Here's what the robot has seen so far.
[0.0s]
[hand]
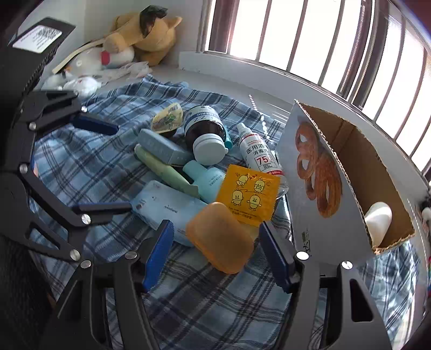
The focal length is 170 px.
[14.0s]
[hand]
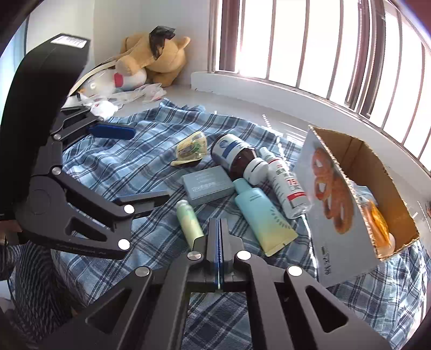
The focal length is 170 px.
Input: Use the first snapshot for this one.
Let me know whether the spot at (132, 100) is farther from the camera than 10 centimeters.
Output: Yes
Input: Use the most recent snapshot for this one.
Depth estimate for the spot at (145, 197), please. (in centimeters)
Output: 12.3 centimeters
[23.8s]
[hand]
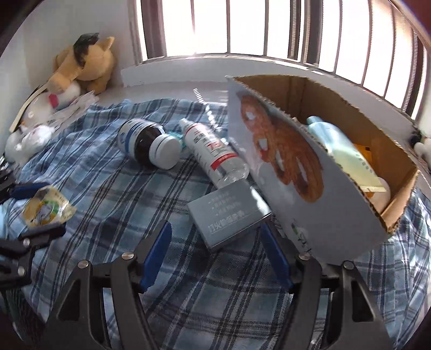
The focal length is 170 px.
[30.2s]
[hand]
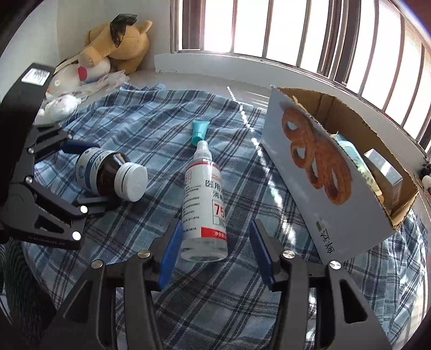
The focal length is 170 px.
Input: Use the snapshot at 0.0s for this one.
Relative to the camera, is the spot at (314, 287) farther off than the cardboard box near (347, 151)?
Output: No
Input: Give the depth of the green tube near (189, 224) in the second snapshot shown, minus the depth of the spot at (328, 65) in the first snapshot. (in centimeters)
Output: -15.8 centimeters
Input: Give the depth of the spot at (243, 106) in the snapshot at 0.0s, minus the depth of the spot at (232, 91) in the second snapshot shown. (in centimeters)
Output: -25.0 centimeters
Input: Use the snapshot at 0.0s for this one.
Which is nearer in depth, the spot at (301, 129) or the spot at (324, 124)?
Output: The spot at (301, 129)
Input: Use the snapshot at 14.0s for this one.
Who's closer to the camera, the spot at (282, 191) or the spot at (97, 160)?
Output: The spot at (282, 191)
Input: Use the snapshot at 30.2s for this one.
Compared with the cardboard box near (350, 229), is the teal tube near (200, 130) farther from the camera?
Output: Yes
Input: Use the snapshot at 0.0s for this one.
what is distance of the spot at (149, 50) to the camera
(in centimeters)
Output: 54.5 centimeters
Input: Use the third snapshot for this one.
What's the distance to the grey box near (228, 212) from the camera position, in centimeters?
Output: 13.7 centimeters
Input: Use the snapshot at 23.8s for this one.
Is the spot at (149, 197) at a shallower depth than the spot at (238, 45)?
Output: Yes
